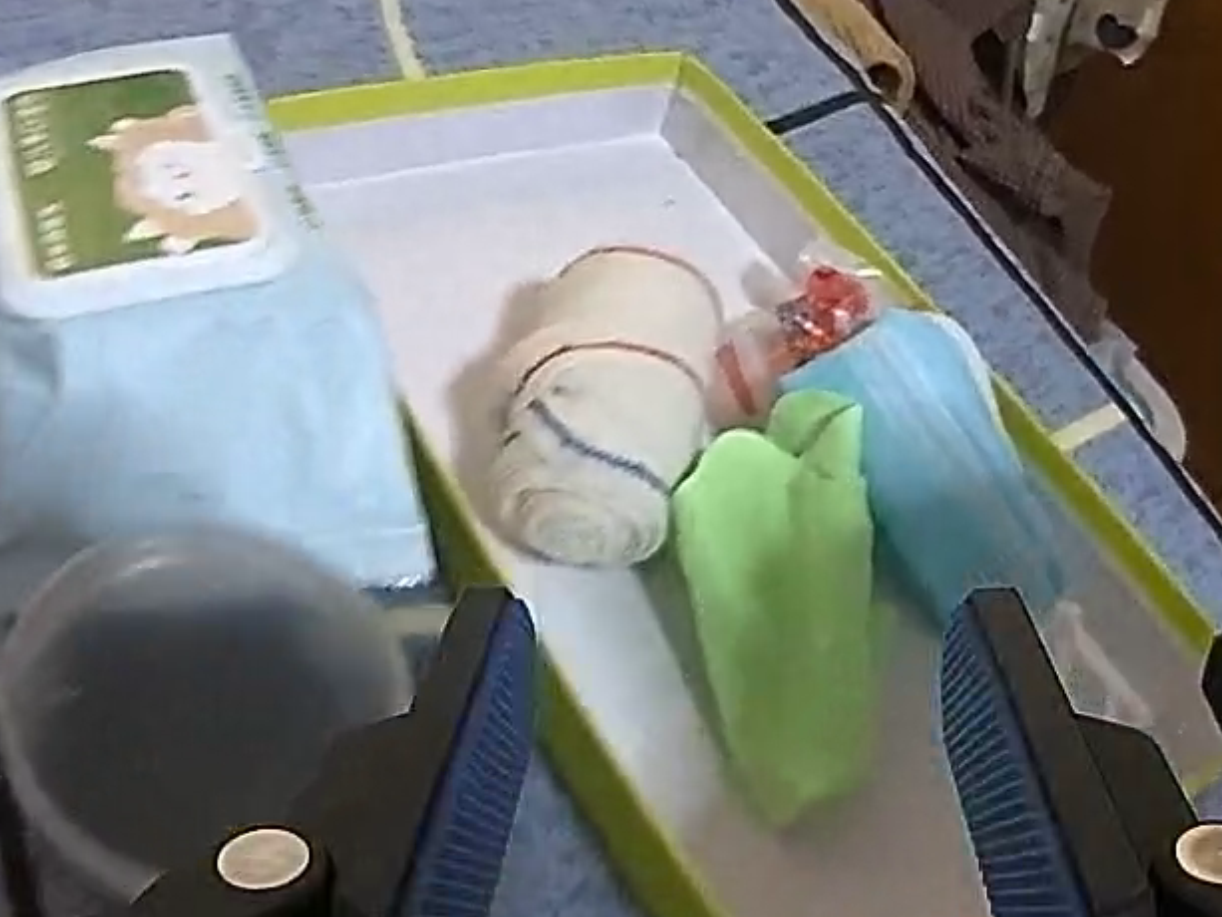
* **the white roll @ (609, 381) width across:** 4.7 cm
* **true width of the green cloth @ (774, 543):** 4.1 cm
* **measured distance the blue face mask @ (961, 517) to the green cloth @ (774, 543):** 4.8 cm
